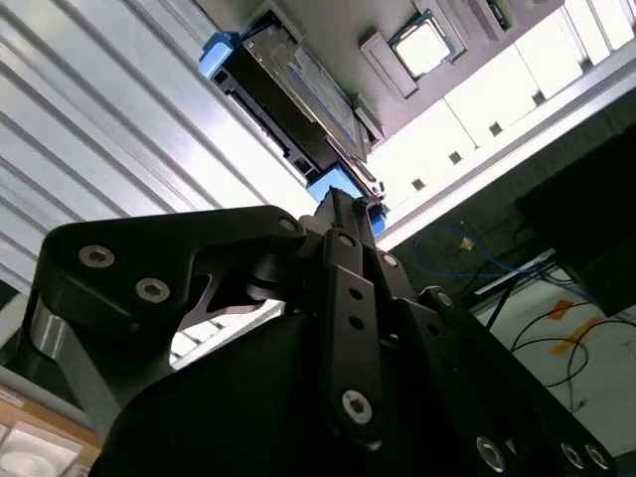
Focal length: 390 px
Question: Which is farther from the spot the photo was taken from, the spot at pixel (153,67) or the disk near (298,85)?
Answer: the spot at pixel (153,67)

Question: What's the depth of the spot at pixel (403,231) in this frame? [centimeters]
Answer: 39.0 cm

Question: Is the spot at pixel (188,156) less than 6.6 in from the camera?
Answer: no

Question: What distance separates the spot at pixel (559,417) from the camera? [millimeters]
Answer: 87 mm

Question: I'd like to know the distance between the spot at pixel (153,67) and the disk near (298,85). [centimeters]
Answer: 18.3 cm

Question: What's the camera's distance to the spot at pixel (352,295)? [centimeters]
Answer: 9.5 cm

